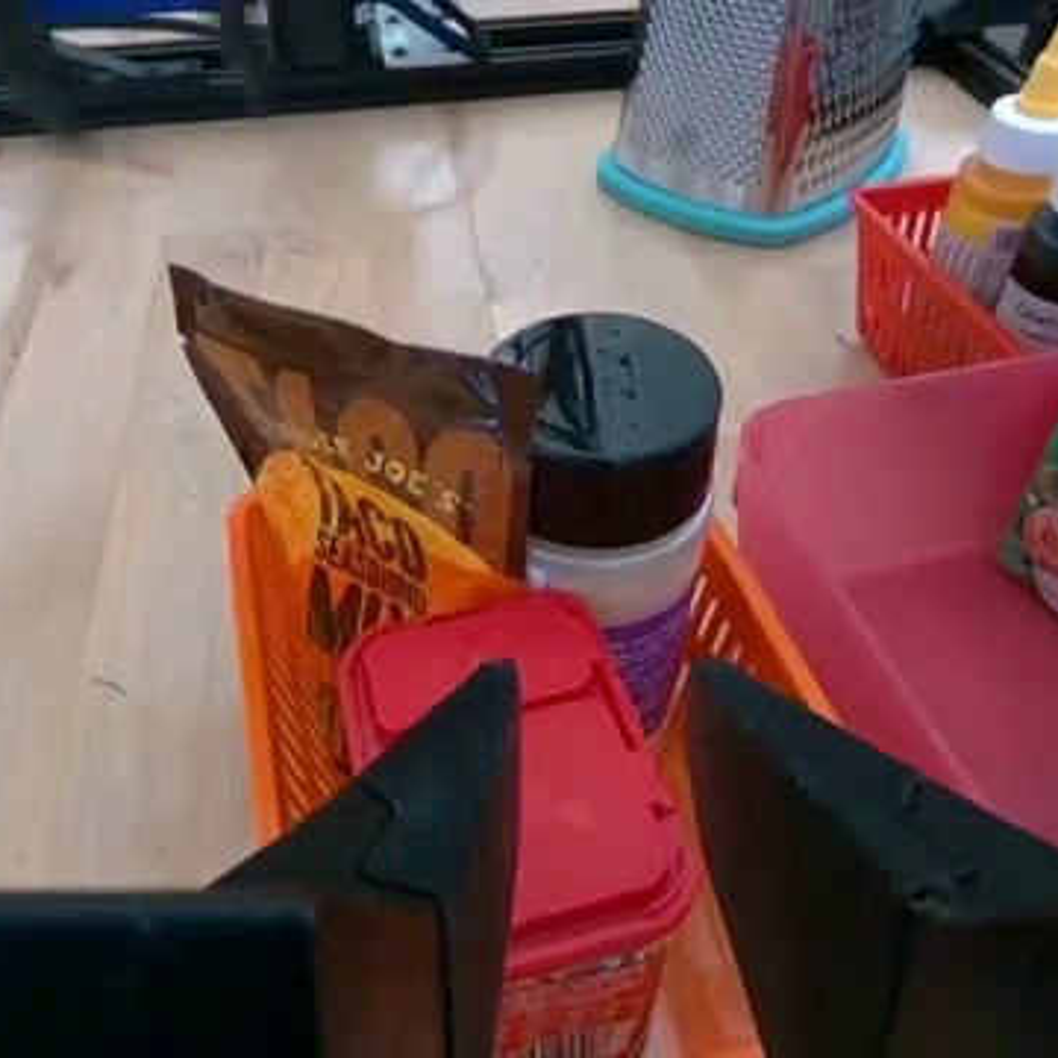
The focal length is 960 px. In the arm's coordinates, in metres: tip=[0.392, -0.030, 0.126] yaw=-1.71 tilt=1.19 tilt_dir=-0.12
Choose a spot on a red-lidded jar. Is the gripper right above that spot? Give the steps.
Red-lidded jar: at (603, 865)
Spot straight below the gripper: (590, 881)
Error right in the picture ≈ 0.003 m
Error up in the picture ≈ 0.002 m
Picture right, in the arm's axes = (cos(yaw), sin(yaw)) = (cos(-1.71), sin(-1.71)) = (-0.139, -0.990)
Picture up, in the arm's axes = (-sin(yaw), cos(yaw)) = (0.990, -0.139)
Move = error right × picture right + error up × picture up = 0.003 × (-0.139, -0.990) + 0.002 × (0.990, -0.139) = (0.002, -0.003) m
New position = tip + move = (0.392, -0.030) + (0.002, -0.003) = (0.394, -0.033) m
Distance to move = √(0.002² + (-0.003)²) = 0.004 m
Lined up (within 0.02 m)? 0.004 < 0.02, so yes
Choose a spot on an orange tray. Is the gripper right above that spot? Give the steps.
Orange tray: at (277, 736)
Spot straight below the gripper: (590, 881)
Error right in the picture ≈ -0.059 m
Error up in the picture ≈ 0.045 m
Picture right, in the arm's axes = (cos(yaw), sin(yaw)) = (cos(-1.71), sin(-1.71)) = (-0.139, -0.990)
Picture up, in the arm's axes = (-sin(yaw), cos(yaw)) = (0.990, -0.139)
Move = error right × picture right + error up × picture up = -0.059 × (-0.139, -0.990) + 0.045 × (0.990, -0.139) = (0.053, 0.052) m
New position = tip + move = (0.392, -0.030) + (0.053, 0.052) = (0.445, 0.022) m
Distance to move = √(0.053² + 0.052²) = 0.074 m
Lined up (within 0.02 m)? 0.074 ≥ 0.02, so no
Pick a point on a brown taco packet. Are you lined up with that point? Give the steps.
Brown taco packet: at (380, 427)
Spot straight below the gripper: (590, 881)
Error right in the picture ≈ -0.034 m
Error up in the picture ≈ 0.070 m
Picture right, in the arm's axes = (cos(yaw), sin(yaw)) = (cos(-1.71), sin(-1.71)) = (-0.139, -0.990)
Picture up, in the arm's axes = (-sin(yaw), cos(yaw)) = (0.990, -0.139)
Move = error right × picture right + error up × picture up = -0.034 × (-0.139, -0.990) + 0.070 × (0.990, -0.139) = (0.074, 0.024) m
New position = tip + move = (0.392, -0.030) + (0.074, 0.024) = (0.466, -0.006) m
Distance to move = √(0.074² + 0.024²) = 0.078 m
Lined up (within 0.02 m)? 0.078 ≥ 0.02, so no
